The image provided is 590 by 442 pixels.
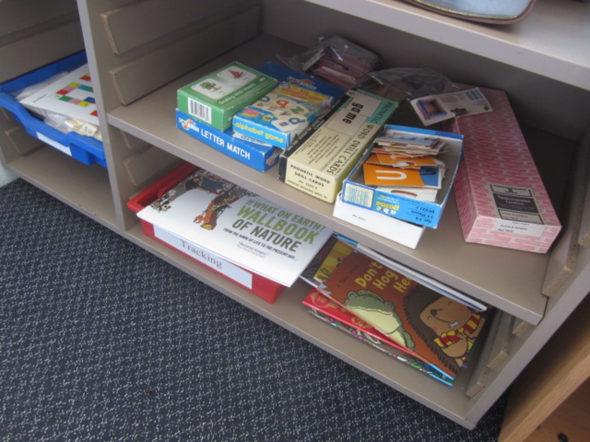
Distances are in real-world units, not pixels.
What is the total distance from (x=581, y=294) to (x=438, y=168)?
23 centimetres

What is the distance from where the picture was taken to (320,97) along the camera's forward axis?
2.50 ft

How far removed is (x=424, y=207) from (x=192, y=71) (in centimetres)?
51

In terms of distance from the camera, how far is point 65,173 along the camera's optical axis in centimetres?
102

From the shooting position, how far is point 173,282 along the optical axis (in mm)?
917

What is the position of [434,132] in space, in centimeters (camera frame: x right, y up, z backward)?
(20, 13, -68)

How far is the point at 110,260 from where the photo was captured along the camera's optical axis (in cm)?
94

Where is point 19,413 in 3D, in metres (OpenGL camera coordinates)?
(-0.41, -0.29, -0.71)

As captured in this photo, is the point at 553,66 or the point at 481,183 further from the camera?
the point at 481,183

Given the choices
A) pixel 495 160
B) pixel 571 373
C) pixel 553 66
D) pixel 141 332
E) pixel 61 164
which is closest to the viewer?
pixel 553 66

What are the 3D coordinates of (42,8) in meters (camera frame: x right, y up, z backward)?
(-0.48, 0.40, -0.90)

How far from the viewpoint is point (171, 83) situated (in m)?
0.83

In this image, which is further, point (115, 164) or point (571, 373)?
point (115, 164)

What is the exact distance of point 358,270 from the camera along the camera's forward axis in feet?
2.73

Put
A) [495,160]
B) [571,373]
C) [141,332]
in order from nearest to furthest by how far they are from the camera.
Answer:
[571,373], [495,160], [141,332]

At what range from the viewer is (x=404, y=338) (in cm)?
74

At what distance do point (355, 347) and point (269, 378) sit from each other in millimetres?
155

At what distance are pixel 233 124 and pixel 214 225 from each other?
0.20 m

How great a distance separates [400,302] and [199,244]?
350 millimetres

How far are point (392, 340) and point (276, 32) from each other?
0.69 metres

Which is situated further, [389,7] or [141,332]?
[141,332]

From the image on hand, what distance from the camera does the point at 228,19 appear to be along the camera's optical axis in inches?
35.1

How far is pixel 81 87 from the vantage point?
3.05ft
